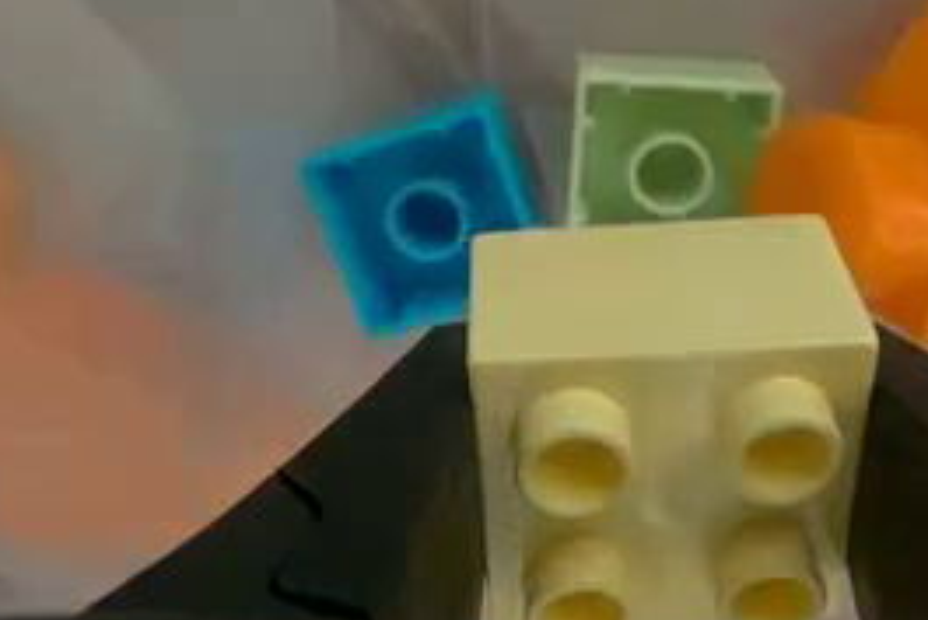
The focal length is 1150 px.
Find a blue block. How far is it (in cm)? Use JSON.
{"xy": [421, 183], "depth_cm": 18.0}
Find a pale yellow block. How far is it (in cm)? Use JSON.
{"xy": [670, 341], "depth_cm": 9.1}
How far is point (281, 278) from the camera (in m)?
0.21
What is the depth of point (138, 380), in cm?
21.6
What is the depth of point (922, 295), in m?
0.16
